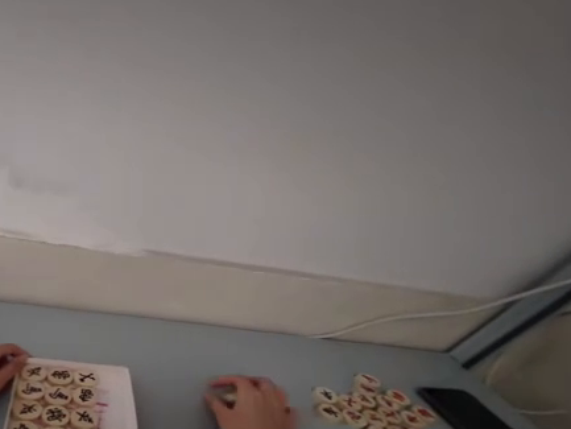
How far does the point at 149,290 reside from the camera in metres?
0.506

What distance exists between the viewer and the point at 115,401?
0.353m

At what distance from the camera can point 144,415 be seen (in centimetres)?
38.1

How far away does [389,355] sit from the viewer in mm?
752

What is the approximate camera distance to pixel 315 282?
0.646 meters

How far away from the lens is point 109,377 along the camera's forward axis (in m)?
0.376
